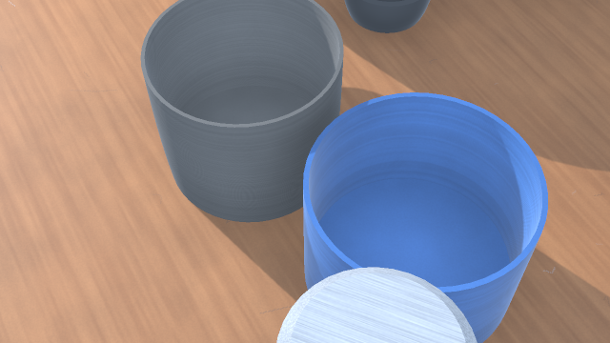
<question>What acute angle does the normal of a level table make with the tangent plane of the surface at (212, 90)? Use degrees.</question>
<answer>5 deg</answer>
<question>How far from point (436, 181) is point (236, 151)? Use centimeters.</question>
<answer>11 cm</answer>
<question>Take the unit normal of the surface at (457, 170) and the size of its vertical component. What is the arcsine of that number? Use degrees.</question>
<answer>0 deg</answer>
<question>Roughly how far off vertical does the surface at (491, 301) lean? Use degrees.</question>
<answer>0 deg</answer>
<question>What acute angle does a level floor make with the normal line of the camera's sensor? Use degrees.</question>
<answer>54 deg</answer>
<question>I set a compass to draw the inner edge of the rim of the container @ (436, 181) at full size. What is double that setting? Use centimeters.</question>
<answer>9 cm</answer>
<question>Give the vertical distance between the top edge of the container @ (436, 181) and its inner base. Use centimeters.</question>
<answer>6 cm</answer>
